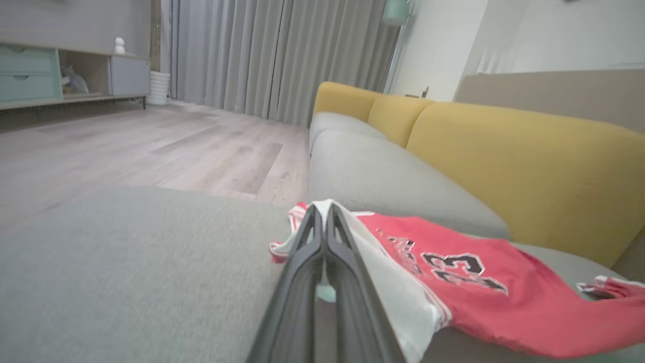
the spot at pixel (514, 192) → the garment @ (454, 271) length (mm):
638
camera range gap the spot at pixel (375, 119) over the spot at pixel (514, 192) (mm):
1649
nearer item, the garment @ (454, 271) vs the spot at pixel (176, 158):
garment @ (454, 271)
